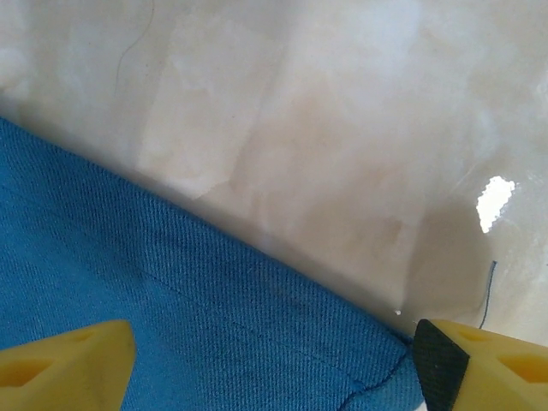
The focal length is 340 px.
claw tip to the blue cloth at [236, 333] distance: 2.5 cm
